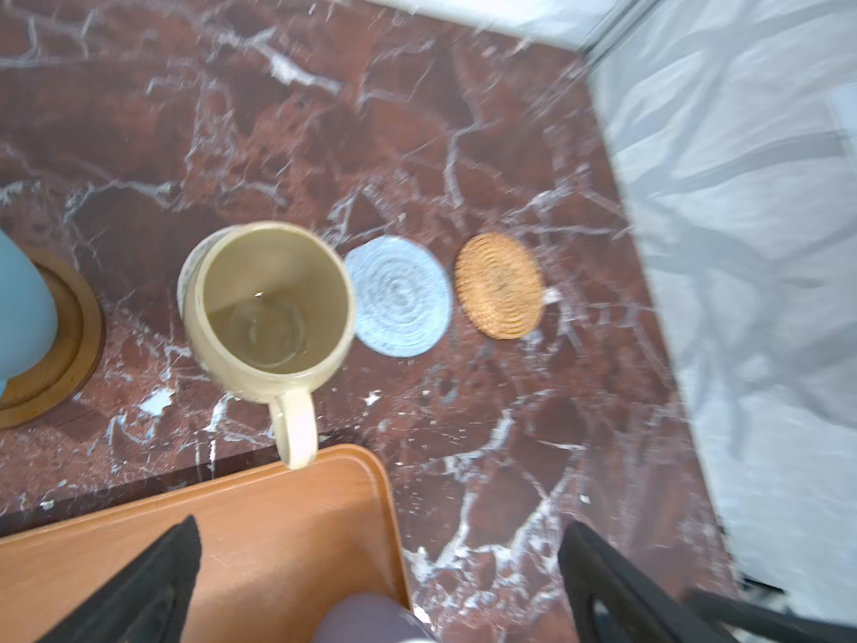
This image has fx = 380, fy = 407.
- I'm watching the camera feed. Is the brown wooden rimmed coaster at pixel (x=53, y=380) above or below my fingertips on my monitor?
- Above.
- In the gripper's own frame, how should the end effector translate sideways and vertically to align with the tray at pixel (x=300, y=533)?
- 54 mm left, then 155 mm down.
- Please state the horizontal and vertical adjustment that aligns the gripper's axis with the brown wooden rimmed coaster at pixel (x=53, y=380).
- 200 mm left, then 42 mm down.
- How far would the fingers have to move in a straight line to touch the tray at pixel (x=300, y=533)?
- 203 mm.
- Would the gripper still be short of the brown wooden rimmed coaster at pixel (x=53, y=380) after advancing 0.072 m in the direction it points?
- Yes.
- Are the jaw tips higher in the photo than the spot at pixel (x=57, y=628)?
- Yes.
